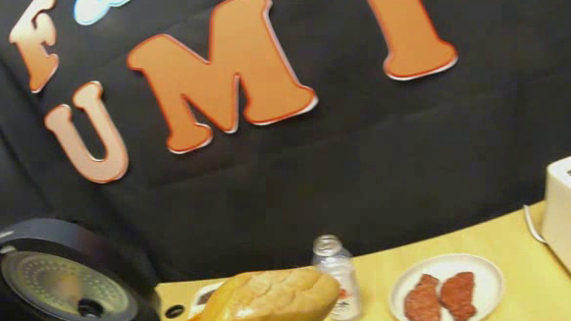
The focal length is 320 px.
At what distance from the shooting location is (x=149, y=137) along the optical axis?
712 millimetres

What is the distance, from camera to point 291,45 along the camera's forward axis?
1.935 ft

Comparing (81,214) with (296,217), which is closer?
(296,217)

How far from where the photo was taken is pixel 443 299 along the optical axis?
1.371 ft

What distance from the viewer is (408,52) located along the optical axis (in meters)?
0.56

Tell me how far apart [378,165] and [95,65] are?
72.6cm

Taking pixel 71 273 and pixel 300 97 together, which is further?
pixel 300 97

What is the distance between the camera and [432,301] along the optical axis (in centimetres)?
42.6

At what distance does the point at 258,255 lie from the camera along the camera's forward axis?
767mm

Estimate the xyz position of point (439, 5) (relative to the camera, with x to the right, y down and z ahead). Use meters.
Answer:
(0.331, -0.351, 0.512)

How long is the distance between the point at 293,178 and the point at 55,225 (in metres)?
0.49

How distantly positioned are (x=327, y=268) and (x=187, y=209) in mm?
442

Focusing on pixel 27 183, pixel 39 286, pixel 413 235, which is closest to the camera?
pixel 39 286

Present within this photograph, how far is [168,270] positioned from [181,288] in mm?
120

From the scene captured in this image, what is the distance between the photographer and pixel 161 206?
769 millimetres

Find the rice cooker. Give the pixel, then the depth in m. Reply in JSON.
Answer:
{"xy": [69, 285], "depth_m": 0.314}

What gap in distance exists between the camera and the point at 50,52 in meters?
0.67

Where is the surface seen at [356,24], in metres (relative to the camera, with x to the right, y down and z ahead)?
(0.151, -0.299, 0.557)

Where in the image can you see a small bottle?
(343, 274)
